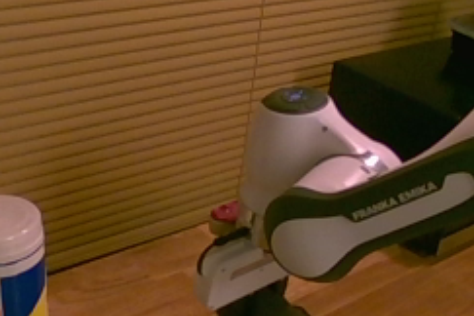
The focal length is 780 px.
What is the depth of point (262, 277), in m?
0.931
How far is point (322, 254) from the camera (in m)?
0.723
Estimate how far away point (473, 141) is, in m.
0.627
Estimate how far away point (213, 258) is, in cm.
87.4
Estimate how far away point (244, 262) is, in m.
0.889
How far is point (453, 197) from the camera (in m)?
0.646
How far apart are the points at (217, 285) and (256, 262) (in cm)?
5.8
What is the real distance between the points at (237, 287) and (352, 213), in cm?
24.8
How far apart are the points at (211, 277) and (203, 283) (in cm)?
1.8
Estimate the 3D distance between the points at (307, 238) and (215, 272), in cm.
17.6
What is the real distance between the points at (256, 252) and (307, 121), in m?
0.179
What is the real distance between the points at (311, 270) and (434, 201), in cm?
13.7
